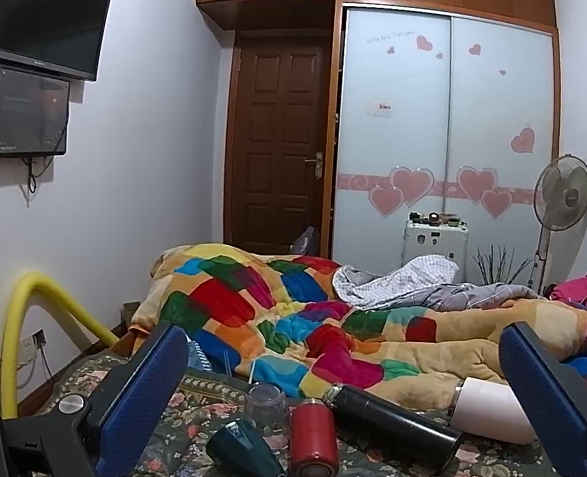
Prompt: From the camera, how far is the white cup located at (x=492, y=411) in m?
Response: 0.43 m

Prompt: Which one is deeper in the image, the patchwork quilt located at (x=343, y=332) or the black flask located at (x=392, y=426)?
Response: the patchwork quilt

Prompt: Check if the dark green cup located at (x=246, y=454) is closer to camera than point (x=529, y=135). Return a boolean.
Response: true

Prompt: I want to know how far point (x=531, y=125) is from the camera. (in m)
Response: 2.06 m

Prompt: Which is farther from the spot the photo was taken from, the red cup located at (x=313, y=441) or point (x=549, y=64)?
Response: point (x=549, y=64)

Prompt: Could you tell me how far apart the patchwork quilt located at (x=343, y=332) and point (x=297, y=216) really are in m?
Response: 2.21 m

